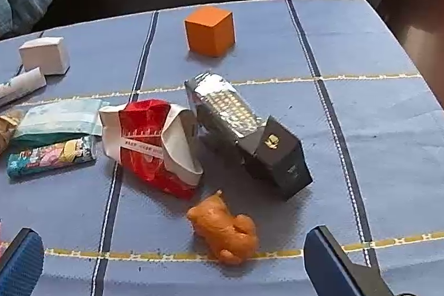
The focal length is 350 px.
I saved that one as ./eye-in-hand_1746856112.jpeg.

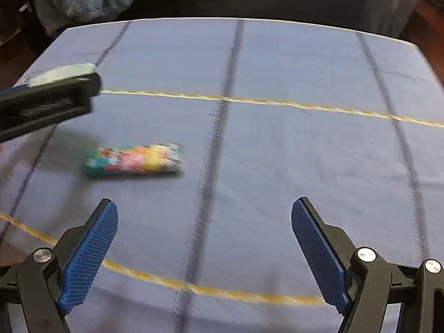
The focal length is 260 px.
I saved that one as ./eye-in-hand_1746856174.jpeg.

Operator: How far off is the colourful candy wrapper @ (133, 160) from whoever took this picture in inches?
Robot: The depth is 7.4 inches.
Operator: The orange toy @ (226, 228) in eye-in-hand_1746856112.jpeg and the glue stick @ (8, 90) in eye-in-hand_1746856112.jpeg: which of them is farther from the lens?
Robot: Farther: the glue stick
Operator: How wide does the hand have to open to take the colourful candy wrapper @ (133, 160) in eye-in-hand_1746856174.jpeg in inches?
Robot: That'd be about 0.8 inches.
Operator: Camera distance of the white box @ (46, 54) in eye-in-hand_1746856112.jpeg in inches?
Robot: The depth is 13.9 inches.
